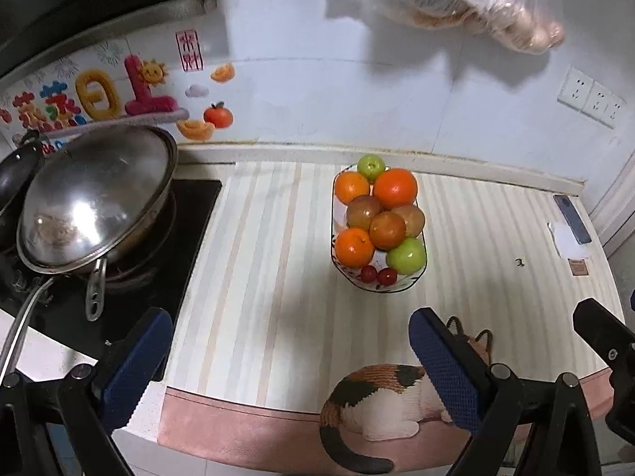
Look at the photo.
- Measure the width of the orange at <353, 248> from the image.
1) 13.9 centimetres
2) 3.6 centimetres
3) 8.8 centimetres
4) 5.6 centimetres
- 4)
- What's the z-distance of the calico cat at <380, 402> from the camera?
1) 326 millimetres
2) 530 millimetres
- 1)
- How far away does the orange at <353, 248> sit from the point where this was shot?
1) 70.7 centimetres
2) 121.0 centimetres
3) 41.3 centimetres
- 3)
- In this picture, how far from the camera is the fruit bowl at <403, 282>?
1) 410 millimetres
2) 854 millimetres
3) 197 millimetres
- 1)
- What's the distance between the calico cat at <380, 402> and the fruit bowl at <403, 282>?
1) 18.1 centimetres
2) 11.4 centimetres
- 1)
